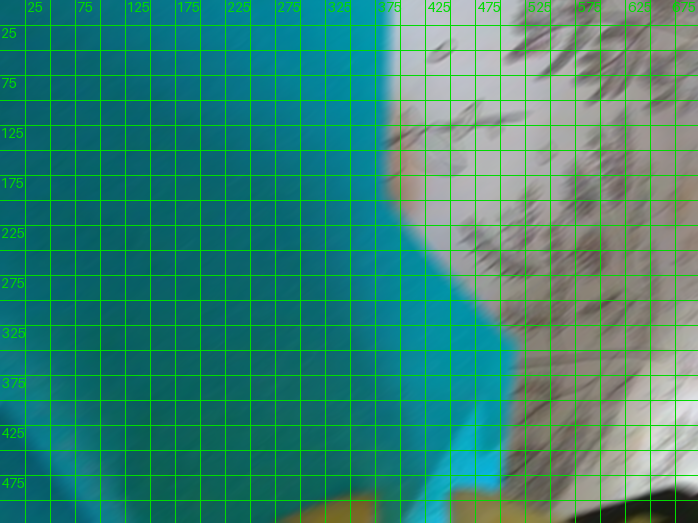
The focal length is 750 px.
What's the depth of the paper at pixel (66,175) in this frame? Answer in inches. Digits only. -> 2.8
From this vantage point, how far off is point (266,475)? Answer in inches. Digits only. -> 3.5
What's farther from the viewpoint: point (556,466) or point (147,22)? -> point (556,466)
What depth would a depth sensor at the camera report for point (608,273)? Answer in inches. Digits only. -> 6.4
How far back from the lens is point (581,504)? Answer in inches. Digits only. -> 7.2
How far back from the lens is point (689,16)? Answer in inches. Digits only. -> 6.3
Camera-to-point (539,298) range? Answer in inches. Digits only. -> 5.6
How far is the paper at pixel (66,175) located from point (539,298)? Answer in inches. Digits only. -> 3.8
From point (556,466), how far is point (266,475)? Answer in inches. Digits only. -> 3.9
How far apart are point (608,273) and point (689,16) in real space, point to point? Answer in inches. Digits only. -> 2.4
